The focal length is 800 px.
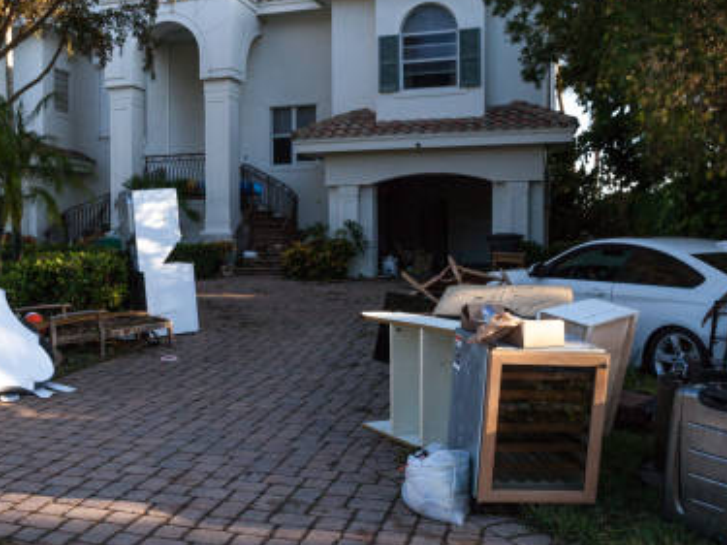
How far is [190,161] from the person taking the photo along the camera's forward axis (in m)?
21.4

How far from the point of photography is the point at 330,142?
701 inches

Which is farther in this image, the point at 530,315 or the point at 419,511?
the point at 530,315

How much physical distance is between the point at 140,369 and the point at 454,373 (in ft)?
15.9

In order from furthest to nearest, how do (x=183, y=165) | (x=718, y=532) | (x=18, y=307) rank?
(x=183, y=165)
(x=18, y=307)
(x=718, y=532)

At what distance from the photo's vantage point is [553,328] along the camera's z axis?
455cm

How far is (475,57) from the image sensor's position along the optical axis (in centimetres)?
1804

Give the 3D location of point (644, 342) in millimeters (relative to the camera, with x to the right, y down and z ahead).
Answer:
(2750, 690, 8274)

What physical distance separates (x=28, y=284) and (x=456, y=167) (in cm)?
1033

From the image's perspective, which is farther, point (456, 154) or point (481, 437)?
point (456, 154)

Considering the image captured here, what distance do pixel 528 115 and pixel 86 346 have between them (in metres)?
11.3

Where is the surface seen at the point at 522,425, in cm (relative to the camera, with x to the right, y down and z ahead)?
(86, 84, 450)

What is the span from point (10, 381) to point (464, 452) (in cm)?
453

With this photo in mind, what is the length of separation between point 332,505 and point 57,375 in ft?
15.5

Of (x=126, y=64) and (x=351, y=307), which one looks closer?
(x=351, y=307)

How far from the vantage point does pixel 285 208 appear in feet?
67.5

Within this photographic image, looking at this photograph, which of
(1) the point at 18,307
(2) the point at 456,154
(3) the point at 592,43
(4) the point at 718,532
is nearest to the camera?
(4) the point at 718,532

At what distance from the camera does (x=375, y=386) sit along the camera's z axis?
8.03 m

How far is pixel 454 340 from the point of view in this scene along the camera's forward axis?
5458mm

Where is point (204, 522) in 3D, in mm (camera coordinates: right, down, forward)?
(-887, 1395, 4391)

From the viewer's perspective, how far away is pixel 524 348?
14.6 ft

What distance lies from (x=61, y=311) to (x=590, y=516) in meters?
7.56

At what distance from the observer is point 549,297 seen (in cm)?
581
